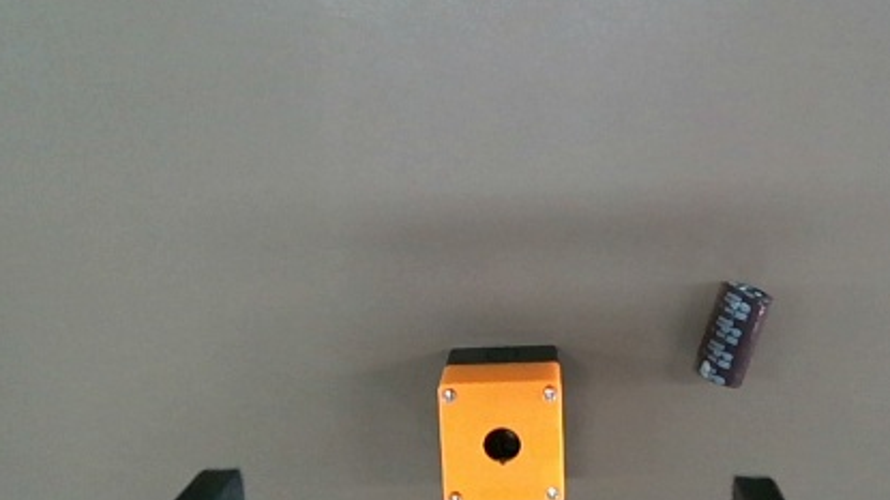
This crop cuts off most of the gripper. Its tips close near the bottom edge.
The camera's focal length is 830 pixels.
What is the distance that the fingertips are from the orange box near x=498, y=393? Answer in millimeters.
327mm

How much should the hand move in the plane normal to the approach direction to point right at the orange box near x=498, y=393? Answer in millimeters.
16mm left / 93mm down

